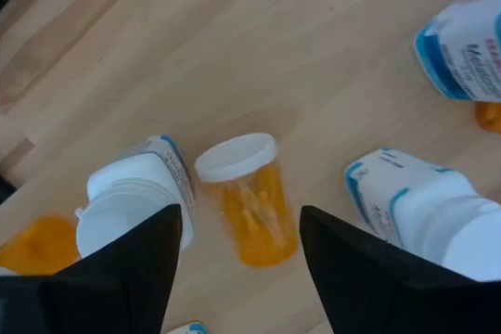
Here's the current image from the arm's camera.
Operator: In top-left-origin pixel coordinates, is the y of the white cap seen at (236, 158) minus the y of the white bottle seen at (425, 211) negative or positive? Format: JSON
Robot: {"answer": "negative"}
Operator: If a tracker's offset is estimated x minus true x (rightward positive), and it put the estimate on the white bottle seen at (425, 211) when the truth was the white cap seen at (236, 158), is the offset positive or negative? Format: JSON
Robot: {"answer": "positive"}
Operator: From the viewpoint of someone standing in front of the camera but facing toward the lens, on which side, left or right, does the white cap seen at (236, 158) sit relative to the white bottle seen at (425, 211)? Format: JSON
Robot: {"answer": "right"}
